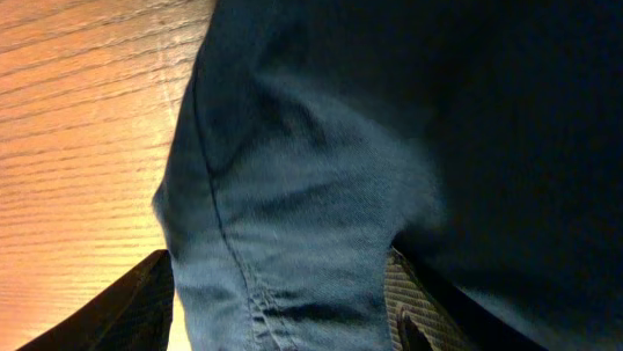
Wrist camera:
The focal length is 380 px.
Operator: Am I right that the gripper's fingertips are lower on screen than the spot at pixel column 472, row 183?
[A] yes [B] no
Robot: A
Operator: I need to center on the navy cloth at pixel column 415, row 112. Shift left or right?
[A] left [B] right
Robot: B
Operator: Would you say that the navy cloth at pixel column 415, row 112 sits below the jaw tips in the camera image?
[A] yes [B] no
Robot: B
